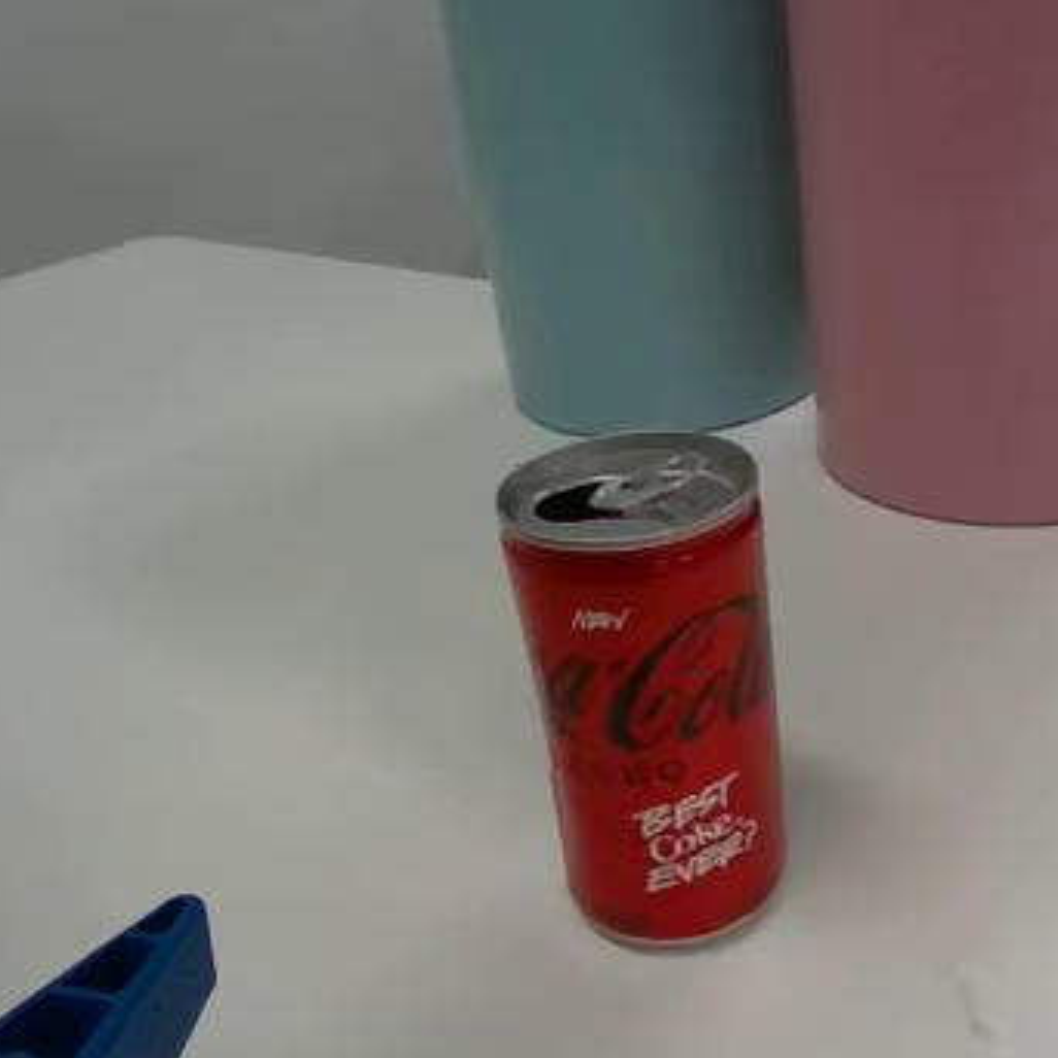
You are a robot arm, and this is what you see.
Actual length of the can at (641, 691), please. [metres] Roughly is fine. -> 0.11 m
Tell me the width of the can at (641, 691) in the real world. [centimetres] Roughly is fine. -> 5 cm
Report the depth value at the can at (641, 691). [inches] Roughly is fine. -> 9 in
